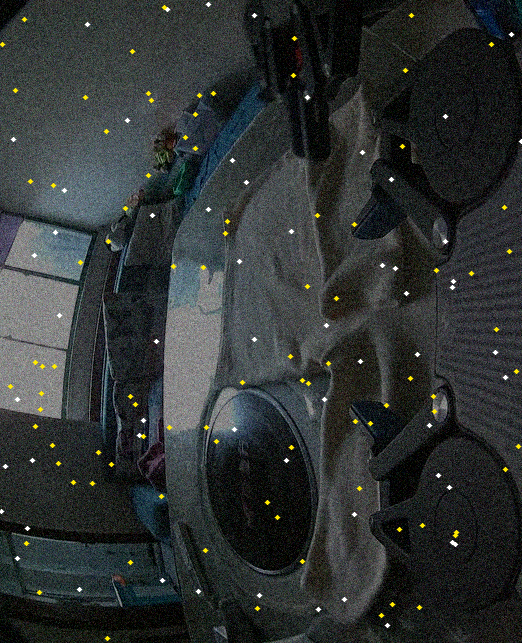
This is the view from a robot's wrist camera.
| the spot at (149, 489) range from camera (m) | 1.31 |
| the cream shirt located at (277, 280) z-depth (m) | 0.32 |
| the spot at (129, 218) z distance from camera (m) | 2.26 |
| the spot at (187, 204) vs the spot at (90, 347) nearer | spot at (187, 204) |
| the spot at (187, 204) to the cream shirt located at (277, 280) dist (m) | 1.92 |
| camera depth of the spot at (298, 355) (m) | 0.26 |
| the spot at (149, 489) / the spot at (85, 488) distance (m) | 0.58 |
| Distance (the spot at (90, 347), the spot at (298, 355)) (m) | 2.68 |
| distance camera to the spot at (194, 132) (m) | 1.74 |
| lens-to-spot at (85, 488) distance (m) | 1.37 |
